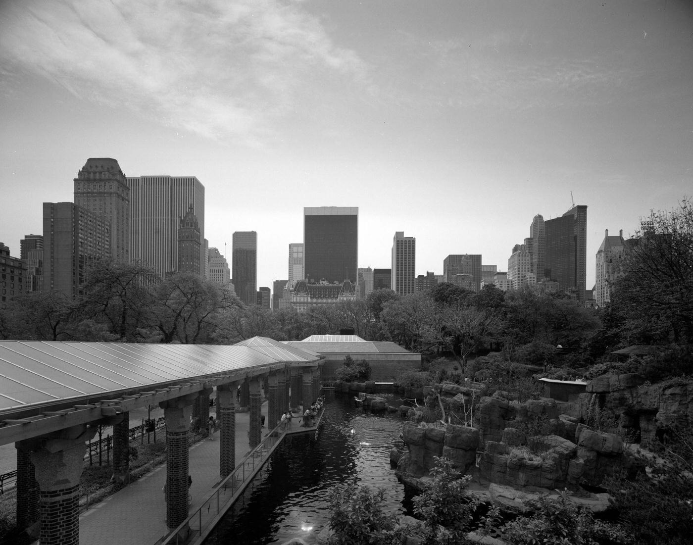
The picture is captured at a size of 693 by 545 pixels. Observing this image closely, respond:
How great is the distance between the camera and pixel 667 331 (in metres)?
27.9

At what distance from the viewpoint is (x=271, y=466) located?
19.6 meters

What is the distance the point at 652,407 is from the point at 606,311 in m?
17.9

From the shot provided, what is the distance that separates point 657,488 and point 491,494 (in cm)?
648

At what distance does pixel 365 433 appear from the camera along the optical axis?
2589cm

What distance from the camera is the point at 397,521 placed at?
1005 cm

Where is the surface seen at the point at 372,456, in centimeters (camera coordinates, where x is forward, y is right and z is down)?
(2170, 126, 873)

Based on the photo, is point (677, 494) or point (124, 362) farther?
point (124, 362)

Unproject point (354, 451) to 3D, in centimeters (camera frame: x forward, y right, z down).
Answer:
(2238, 38, 876)

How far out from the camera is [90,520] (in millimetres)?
13008

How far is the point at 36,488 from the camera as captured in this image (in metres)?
12.4

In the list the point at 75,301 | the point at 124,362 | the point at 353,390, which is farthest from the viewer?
the point at 353,390

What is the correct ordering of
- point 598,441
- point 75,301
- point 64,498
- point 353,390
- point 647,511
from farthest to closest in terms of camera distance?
point 353,390 > point 75,301 > point 598,441 > point 647,511 > point 64,498

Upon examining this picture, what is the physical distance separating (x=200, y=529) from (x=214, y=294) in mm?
27205

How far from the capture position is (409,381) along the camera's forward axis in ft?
135

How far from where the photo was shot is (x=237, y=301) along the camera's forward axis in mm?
42812

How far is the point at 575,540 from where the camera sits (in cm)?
938

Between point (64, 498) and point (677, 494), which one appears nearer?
point (64, 498)

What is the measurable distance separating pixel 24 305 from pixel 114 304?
8082mm

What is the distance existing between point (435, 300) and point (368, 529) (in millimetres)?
56744

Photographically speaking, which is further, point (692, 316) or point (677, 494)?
point (692, 316)

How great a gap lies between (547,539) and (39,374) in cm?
1050

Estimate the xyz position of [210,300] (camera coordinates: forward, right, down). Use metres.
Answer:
(38.12, -11.34, 2.31)
